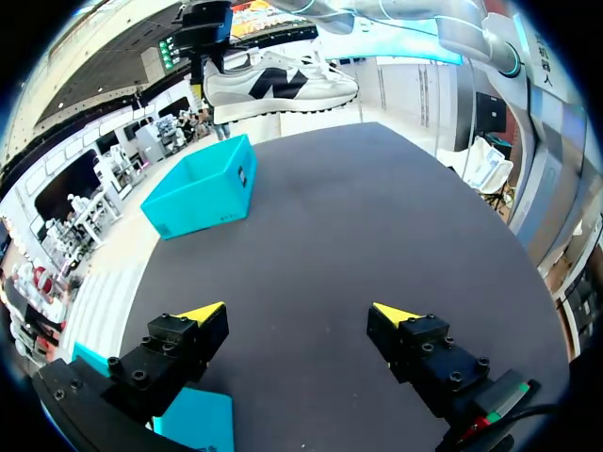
Q: Can you tell me whether the held sneaker at (x=278, y=87) or the point at (x=185, y=86) is closer to the camera?
A: the held sneaker at (x=278, y=87)
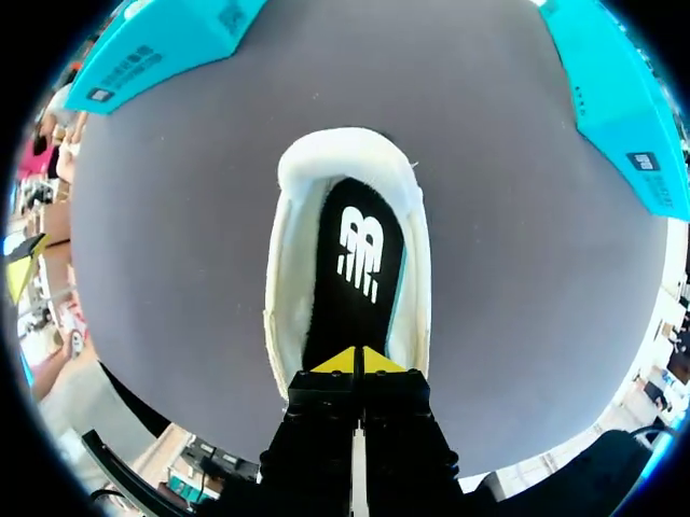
Q: Can you tell me whether the black insole at (x=358, y=263) or the point at (x=223, y=218) is closer to the camera?
A: the black insole at (x=358, y=263)
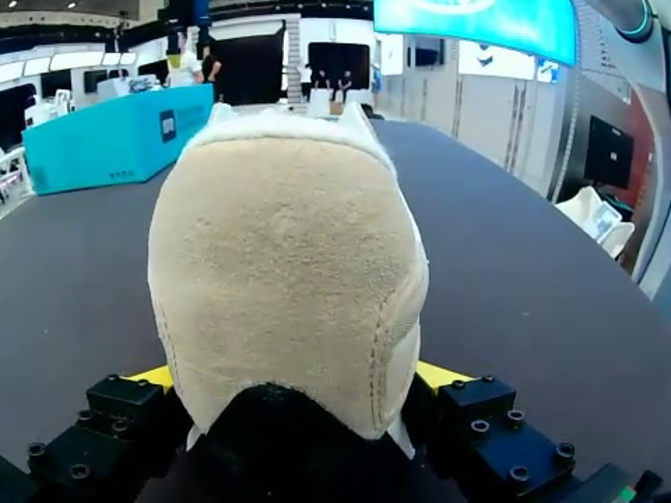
Q: Can you tell me whether the point at (x=91, y=285) or the shoe at (x=285, y=287) is closer to the camera?
A: the shoe at (x=285, y=287)
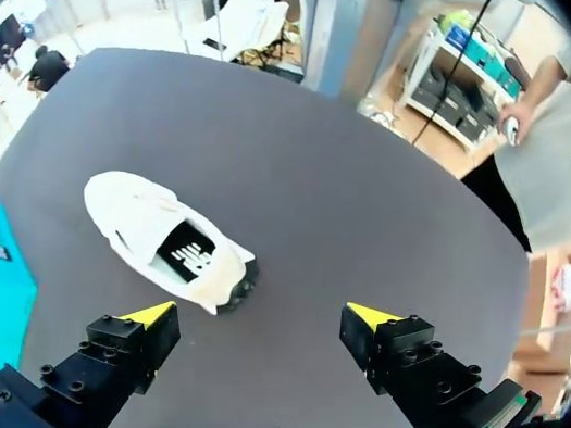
Q: Can you tell me whether the point at (x=326, y=133) or the point at (x=303, y=49) is closer to the camera?
A: the point at (x=326, y=133)
